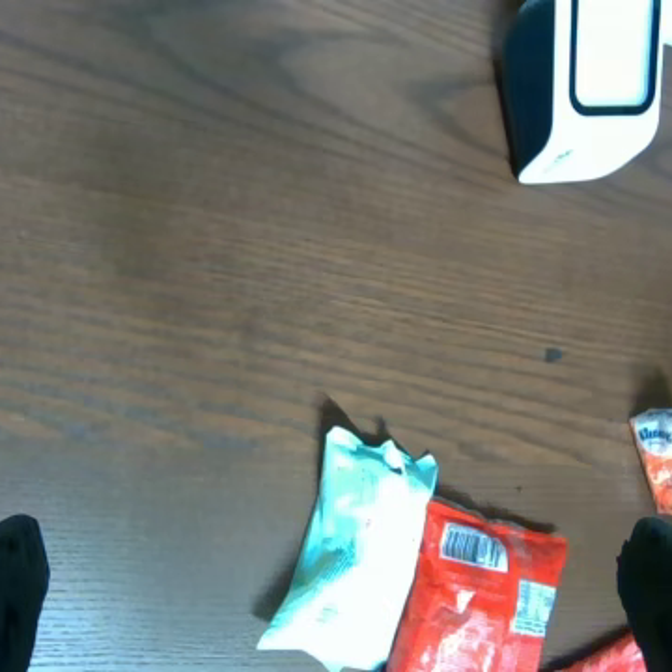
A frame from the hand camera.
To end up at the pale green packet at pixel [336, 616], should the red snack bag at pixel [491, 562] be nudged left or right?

left

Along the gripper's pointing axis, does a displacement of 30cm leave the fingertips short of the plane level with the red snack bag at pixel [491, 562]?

no

